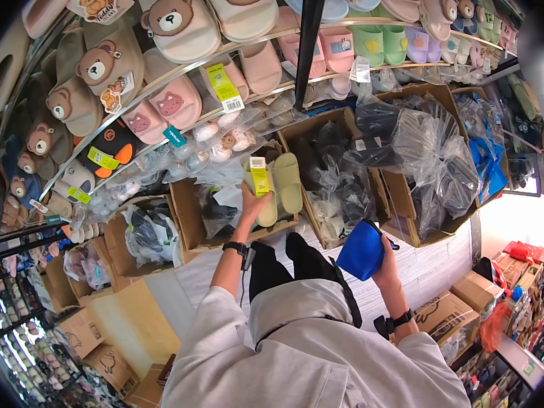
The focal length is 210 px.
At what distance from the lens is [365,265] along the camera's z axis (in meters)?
0.48

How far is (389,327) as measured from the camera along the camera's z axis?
0.38m

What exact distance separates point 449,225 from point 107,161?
139.8 centimetres

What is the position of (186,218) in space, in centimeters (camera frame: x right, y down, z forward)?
(-44.3, 7.2, 101.3)

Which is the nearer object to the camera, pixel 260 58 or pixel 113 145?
pixel 260 58

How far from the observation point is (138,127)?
0.47 meters

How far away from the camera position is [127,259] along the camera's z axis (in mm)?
1139

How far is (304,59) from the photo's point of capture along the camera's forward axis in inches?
15.03

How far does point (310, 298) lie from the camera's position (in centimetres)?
49.8

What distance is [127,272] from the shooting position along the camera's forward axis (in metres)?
1.10

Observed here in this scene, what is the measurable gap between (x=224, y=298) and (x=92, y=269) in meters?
1.24

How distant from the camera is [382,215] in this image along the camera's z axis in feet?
2.91

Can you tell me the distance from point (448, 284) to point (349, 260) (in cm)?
199.5

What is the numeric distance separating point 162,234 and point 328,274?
0.78 meters

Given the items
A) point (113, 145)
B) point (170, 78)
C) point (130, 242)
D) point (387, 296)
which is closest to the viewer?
point (170, 78)

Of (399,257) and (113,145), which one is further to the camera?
(399,257)

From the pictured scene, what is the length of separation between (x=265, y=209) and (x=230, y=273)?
1.029 ft

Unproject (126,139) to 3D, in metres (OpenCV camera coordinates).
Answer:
(-0.446, -0.202, 0.507)

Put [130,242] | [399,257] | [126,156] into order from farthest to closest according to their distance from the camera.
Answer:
[399,257] > [130,242] > [126,156]

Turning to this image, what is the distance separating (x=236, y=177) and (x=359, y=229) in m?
0.52

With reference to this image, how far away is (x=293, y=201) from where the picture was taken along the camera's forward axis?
0.83 meters

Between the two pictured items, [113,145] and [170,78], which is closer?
[170,78]

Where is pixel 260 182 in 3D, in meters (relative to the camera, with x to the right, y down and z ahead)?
(-0.040, -0.074, 0.703)
